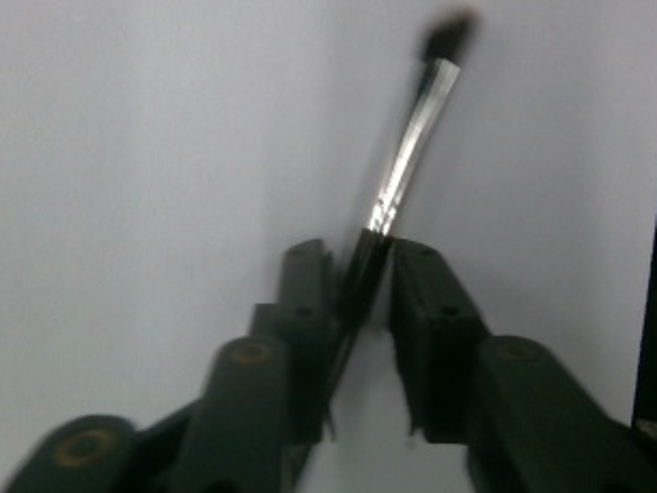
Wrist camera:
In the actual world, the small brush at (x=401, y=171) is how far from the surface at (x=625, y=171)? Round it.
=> Roughly 5 cm
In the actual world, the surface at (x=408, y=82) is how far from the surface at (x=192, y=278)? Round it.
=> Roughly 7 cm
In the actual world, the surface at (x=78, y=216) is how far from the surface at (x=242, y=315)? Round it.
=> Roughly 4 cm
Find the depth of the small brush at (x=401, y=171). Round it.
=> Roughly 11 cm
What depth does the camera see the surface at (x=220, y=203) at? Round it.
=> Roughly 11 cm
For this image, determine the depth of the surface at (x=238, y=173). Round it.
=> Roughly 11 cm
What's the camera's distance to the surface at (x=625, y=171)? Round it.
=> Roughly 11 cm
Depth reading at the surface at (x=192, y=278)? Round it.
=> Roughly 11 cm
